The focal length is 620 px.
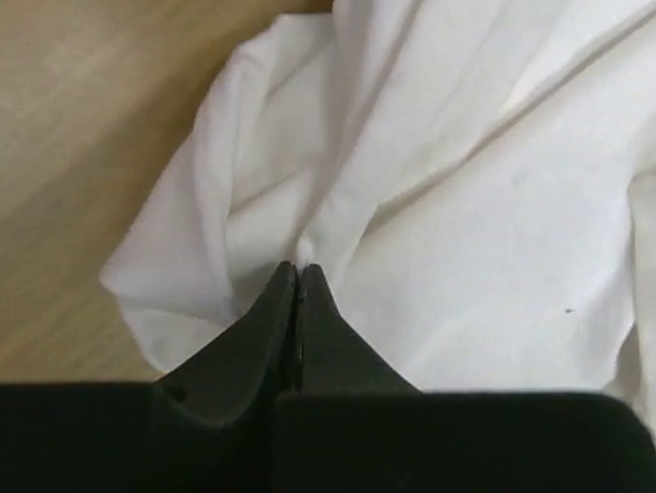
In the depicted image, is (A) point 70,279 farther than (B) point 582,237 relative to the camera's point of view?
No

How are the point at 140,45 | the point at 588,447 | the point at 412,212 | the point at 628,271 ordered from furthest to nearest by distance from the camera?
1. the point at 628,271
2. the point at 412,212
3. the point at 140,45
4. the point at 588,447

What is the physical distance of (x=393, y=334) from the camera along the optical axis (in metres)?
0.19

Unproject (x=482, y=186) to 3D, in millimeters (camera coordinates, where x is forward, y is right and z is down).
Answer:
(183, 45, -18)

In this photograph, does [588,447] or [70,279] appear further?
[70,279]

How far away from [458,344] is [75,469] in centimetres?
17.6

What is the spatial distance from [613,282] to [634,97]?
0.06 m

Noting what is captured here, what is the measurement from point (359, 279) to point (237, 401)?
112 millimetres

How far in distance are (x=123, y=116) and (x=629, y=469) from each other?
0.509 ft

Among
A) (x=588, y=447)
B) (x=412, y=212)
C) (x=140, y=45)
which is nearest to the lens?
(x=588, y=447)

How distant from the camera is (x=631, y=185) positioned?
195 mm

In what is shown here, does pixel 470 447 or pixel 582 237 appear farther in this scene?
pixel 582 237

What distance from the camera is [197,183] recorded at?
0.16 meters

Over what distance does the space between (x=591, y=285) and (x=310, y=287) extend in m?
0.12

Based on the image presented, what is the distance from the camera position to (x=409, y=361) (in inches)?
7.71

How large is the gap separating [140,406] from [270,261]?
0.448 ft

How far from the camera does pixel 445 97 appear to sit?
6.42 inches

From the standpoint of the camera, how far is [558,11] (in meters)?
0.17

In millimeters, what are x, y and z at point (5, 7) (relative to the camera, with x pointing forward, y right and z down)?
(148, -80, -59)

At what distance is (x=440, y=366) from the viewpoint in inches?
7.89

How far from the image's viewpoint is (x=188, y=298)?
6.59 inches

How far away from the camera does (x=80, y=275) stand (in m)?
0.17

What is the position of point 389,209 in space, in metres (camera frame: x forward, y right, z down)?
(0.182, 0.018, -0.011)
